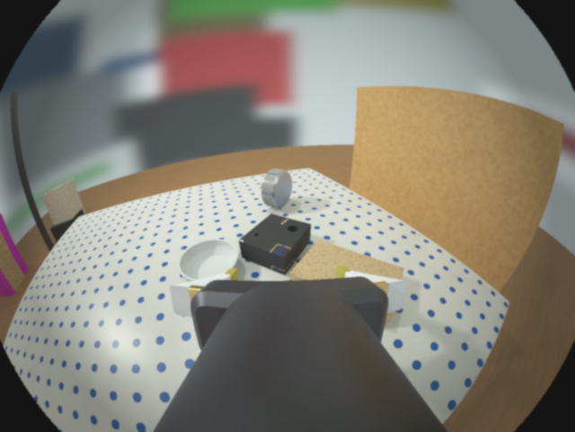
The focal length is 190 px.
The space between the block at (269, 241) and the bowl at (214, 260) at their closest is 0.3 inches.
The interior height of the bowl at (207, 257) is 0.8 inches.
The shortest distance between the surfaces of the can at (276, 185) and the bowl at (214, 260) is 5.6 inches.
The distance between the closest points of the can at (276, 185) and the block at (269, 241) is 2.2 inches.
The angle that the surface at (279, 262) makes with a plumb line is 0 deg.
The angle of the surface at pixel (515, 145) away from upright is 0 deg.
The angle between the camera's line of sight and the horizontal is 30 deg.
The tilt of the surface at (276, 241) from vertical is 90 deg.
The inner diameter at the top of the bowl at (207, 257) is 3.3 inches.
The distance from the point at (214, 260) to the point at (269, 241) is 3.6 inches.
